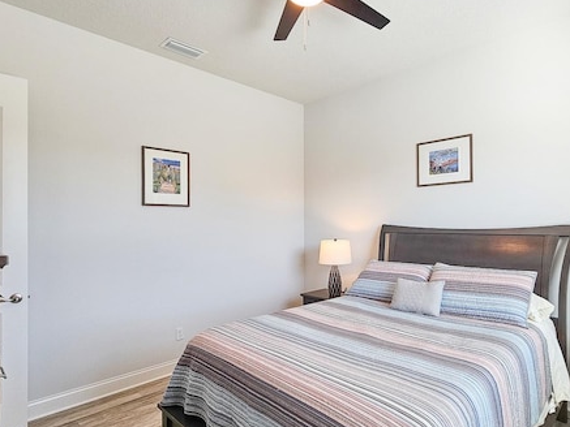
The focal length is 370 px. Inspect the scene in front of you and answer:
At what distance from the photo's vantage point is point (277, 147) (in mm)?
4336

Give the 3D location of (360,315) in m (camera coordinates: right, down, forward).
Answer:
(0.51, 0.67, 2.41)

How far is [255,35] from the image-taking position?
118 inches

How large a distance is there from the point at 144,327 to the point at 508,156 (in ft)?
10.9

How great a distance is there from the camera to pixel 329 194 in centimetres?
423

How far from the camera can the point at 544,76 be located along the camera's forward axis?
2.59 m

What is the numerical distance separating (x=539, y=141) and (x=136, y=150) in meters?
3.22

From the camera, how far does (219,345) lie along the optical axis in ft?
6.36

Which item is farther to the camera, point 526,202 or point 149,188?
point 149,188

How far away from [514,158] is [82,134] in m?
3.34

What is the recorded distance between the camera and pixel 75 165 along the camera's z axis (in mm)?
3017

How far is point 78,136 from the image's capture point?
3.04m

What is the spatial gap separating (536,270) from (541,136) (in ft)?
3.31

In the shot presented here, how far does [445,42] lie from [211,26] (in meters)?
1.85

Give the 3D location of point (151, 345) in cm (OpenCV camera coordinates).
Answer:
(-112, 114, 337)

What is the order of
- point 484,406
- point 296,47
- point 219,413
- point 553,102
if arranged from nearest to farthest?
point 484,406, point 219,413, point 553,102, point 296,47

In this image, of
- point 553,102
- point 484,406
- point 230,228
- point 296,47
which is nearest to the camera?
point 484,406

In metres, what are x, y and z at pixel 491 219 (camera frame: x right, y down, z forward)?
(1.69, 0.05, 2.87)

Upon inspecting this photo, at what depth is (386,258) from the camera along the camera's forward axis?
3479 millimetres

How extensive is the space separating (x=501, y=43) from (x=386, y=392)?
2.87 meters

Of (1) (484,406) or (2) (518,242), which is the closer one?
(1) (484,406)

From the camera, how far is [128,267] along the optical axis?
327 centimetres

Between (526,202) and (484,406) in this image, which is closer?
(484,406)
